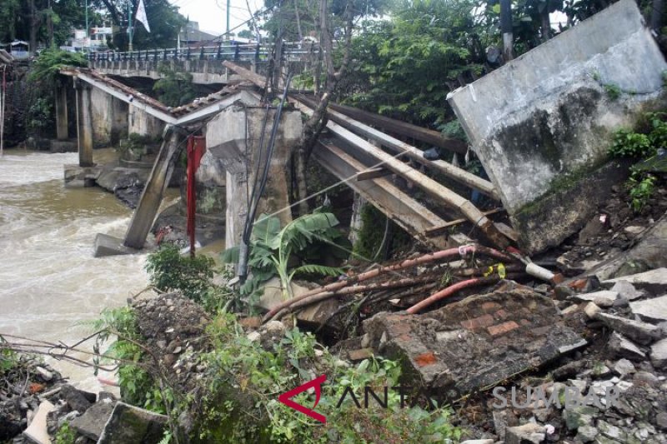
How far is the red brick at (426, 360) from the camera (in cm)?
335.0
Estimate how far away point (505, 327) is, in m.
3.857
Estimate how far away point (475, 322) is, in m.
3.930
